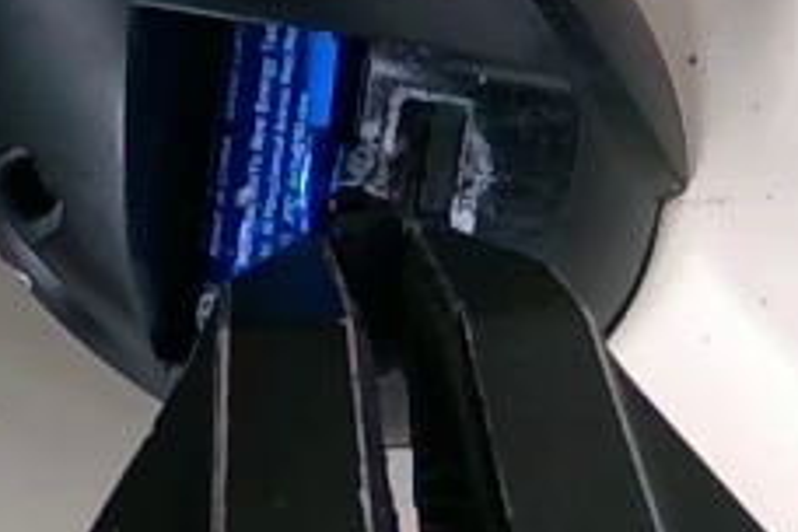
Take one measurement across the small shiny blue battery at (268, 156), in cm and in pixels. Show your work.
True span: about 1.0 cm
Edges: (216, 153), (335, 161)
Span in the image = sqrt((335 - 216)^2 + (161 - 153)^2) = 119 px
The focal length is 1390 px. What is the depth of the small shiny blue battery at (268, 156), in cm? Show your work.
Depth = focal length * true span / span in the image = 1390 * 1.0 / 119 = 11.7 cm
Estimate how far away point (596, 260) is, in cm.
11.9
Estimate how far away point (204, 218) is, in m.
0.120
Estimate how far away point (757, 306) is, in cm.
12.8
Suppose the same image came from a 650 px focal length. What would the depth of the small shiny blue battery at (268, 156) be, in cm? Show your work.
Depth = focal length * true span / span in the image = 650 * 1.0 / 119 = 5.5 cm
